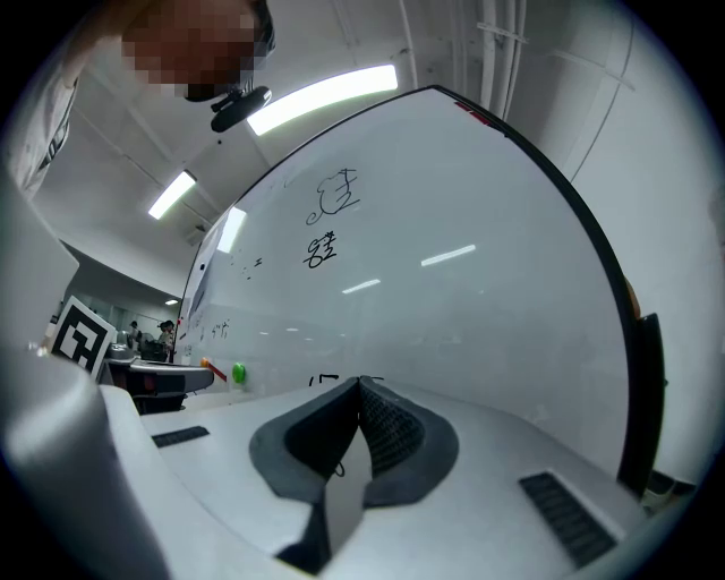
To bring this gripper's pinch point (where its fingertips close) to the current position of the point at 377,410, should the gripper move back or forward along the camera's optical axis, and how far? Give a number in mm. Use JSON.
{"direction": "back", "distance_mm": 23}

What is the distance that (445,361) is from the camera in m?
0.108

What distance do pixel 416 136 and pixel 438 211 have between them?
0.163m

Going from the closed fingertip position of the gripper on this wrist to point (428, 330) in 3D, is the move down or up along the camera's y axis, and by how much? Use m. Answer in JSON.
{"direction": "up", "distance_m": 0.024}

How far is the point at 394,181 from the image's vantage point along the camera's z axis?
0.603 feet

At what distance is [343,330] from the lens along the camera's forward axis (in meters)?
0.153

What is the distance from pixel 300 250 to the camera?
22.0 cm

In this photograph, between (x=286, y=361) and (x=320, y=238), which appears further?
(x=320, y=238)

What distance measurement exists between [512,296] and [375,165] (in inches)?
9.07

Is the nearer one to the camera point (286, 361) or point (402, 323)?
point (402, 323)

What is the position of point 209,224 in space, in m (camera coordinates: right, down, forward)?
(-2.386, -1.019, 2.024)

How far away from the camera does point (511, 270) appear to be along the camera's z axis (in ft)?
0.340

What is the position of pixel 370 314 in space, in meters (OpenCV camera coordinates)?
(0.007, 0.021, 0.145)

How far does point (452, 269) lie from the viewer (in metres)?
0.125

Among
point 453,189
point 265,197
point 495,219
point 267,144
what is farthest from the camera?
point 267,144

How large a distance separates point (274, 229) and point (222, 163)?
292.8cm

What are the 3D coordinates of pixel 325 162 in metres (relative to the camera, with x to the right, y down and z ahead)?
(-0.072, -0.249, 0.283)

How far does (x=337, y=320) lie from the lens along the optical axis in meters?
0.159

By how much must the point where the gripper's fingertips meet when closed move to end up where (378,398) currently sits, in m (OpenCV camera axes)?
(0.016, 0.006, -0.022)

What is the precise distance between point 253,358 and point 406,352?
204mm

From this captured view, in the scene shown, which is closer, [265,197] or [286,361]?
[286,361]

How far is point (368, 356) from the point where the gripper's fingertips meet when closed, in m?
0.030

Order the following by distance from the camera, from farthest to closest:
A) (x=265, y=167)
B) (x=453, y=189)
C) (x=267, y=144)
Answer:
(x=265, y=167)
(x=267, y=144)
(x=453, y=189)

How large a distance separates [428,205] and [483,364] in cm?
14.6

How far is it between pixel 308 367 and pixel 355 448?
8.5cm

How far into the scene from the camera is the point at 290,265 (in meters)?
0.220

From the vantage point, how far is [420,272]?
0.137 meters
